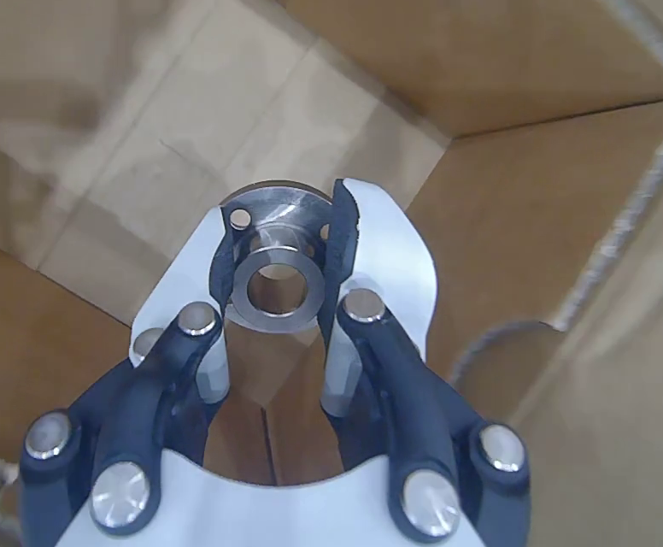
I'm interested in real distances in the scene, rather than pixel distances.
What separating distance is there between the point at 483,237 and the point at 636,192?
6.4cm

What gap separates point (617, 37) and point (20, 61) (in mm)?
286

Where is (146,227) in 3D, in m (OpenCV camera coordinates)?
(-0.117, -0.027, 0.244)

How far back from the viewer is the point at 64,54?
0.676 ft

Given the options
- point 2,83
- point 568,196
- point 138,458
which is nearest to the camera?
point 138,458

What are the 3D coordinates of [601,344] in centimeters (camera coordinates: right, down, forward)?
(7.9, 2.1, 13.1)

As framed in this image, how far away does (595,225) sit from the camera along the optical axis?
0.142 metres

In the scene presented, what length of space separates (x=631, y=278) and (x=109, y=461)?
146 millimetres

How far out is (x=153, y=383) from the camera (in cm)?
7.4

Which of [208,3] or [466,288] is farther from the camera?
[208,3]

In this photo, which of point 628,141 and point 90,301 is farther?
point 90,301

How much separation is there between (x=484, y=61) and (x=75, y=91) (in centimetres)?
22.2

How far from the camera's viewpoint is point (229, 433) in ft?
0.763

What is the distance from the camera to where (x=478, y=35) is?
0.161 meters

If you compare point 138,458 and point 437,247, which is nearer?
point 138,458

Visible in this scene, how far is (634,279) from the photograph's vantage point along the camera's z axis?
0.132 metres

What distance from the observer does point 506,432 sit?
7.7cm

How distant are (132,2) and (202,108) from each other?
0.239ft

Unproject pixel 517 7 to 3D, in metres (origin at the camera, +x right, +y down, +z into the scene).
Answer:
(0.065, -0.092, 0.136)

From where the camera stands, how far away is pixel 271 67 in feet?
0.778

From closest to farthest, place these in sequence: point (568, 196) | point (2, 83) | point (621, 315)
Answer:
point (621, 315) < point (568, 196) < point (2, 83)

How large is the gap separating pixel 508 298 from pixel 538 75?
0.302ft

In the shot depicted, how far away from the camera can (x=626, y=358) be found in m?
0.125
